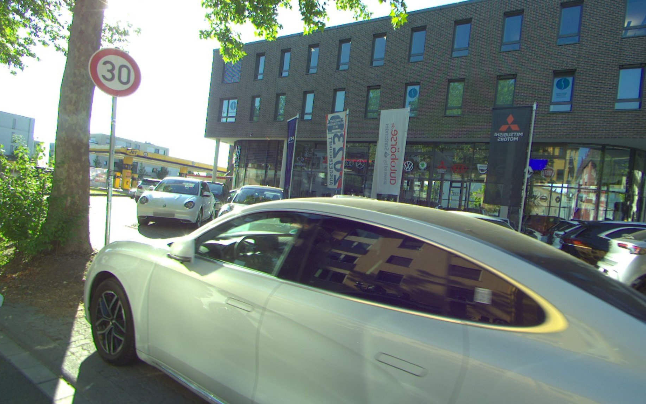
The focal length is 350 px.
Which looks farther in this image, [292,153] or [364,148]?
[364,148]

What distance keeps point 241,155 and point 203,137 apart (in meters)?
4.16

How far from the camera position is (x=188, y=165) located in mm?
50363

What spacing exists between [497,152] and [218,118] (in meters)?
22.6

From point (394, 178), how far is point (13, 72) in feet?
61.2

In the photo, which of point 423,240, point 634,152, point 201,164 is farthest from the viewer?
point 201,164

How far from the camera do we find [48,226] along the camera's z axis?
470 cm

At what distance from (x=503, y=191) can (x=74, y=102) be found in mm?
14110

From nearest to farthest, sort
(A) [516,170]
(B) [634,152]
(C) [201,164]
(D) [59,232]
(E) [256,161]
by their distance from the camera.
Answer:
(D) [59,232]
(A) [516,170]
(B) [634,152]
(E) [256,161]
(C) [201,164]

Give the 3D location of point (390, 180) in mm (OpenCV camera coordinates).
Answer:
(3291, -992, 16906)

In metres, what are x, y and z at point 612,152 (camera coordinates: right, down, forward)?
(15.50, -2.52, 18.31)

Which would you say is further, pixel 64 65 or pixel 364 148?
pixel 364 148

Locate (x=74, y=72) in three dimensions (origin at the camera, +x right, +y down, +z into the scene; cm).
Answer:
(-359, -181, 510)

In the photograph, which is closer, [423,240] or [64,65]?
[423,240]

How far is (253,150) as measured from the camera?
28013mm

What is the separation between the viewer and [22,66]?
1615cm

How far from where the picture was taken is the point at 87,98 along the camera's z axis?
4806 millimetres

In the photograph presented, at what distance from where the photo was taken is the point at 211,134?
29572 mm

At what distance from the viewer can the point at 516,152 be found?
13839mm

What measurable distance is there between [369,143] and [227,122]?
1286 centimetres

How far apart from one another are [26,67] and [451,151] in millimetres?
23594

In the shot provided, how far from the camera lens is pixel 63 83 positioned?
5.02 meters

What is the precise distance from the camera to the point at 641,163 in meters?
18.2
